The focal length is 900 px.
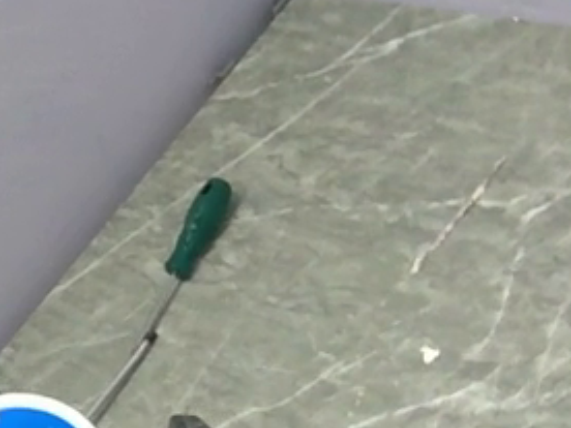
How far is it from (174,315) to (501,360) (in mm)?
242

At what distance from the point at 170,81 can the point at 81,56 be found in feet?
0.338

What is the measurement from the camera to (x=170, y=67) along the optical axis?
829 mm

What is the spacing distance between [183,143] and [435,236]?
0.263 metres

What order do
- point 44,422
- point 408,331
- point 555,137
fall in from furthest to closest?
point 555,137 > point 408,331 > point 44,422

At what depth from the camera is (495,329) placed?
23.20 inches

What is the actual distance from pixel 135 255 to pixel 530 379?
0.331 meters

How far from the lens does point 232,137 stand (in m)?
0.793

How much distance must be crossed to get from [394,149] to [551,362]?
214mm

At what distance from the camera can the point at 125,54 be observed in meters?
0.788

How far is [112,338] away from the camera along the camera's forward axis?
70.2 centimetres

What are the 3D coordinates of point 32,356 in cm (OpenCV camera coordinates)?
(-21.0, 11.8, 72.2)

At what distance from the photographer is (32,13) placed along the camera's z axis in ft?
2.327

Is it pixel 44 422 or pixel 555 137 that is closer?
pixel 44 422

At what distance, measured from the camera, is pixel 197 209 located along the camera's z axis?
0.719m

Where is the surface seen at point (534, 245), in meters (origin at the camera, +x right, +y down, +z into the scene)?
(0.151, 0.022, 0.618)

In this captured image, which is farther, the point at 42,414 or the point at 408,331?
the point at 408,331

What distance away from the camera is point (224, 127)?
80.4 centimetres

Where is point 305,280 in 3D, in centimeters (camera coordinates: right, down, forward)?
(1.1, 4.8, 66.7)

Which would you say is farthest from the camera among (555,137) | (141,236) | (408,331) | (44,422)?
(141,236)

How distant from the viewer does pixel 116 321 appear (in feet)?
2.334

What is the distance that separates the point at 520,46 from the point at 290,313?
261 millimetres
